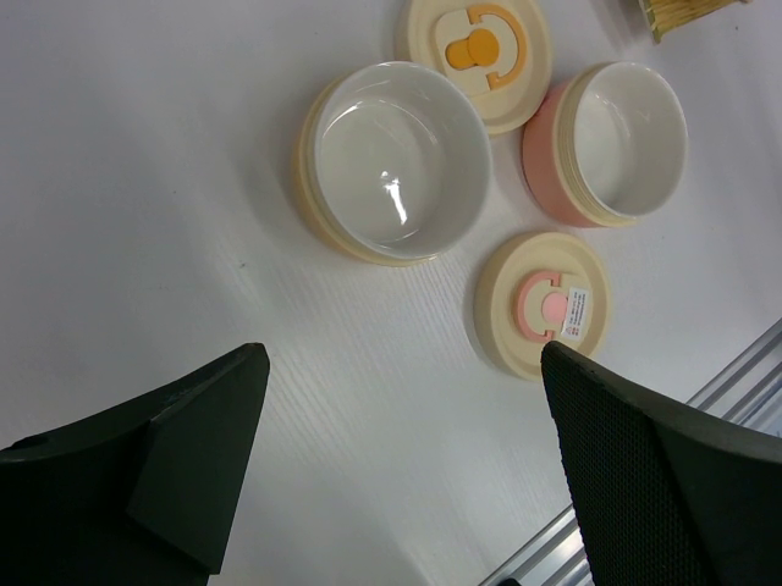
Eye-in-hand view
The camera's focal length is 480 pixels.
### Where is the pink bowl at <611, 139> left-right relative to the gripper fingers, and how far?
Right by 16.6 cm.

### How far must you still advance to be level with the cream bowl at <397, 160>?
18.4 cm.

### How far ahead of the fingertips is the pink bowl at <611, 139>, measured along the gripper's pointing direction?
25.6 cm.

